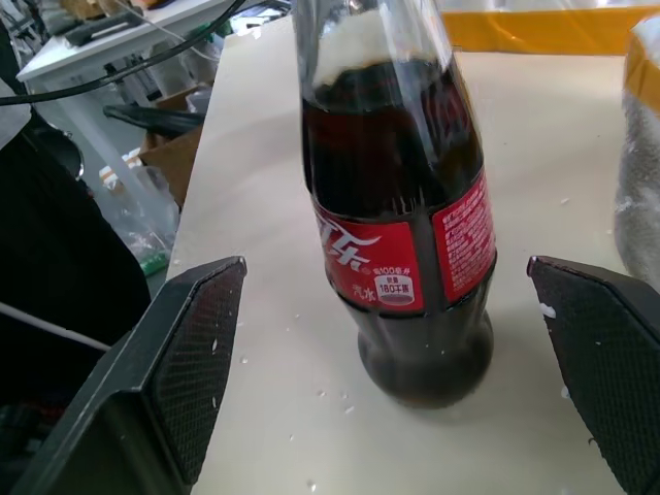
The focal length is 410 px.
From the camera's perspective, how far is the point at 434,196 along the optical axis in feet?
0.34

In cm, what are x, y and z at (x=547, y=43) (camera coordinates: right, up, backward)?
(18.3, 16.6, -33.4)

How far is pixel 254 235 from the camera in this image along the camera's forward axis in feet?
0.92

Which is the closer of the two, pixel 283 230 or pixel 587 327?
pixel 587 327

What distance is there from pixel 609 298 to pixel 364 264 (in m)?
0.06

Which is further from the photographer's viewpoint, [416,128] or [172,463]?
[416,128]

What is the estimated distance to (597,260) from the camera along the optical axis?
0.615 ft

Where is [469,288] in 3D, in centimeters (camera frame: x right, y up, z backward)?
(4.4, -1.3, -12.3)

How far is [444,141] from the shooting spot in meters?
0.10

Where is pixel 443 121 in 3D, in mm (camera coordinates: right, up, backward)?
(29, 30, -98)

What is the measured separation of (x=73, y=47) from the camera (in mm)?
1127

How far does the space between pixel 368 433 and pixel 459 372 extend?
0.04m

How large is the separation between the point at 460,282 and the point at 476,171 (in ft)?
0.11

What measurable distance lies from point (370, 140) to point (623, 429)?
2.94 inches

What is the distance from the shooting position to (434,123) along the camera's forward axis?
0.319ft

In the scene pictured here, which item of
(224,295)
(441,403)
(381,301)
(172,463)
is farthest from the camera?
(441,403)

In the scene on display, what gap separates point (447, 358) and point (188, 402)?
107mm

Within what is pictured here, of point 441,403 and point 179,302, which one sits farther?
point 441,403

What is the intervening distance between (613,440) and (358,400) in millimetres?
116

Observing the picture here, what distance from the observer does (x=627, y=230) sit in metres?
0.17

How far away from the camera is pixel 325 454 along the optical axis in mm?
164

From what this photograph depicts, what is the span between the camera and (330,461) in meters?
0.16

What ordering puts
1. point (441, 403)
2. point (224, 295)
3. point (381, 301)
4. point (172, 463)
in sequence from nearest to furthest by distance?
point (172, 463) < point (224, 295) < point (381, 301) < point (441, 403)
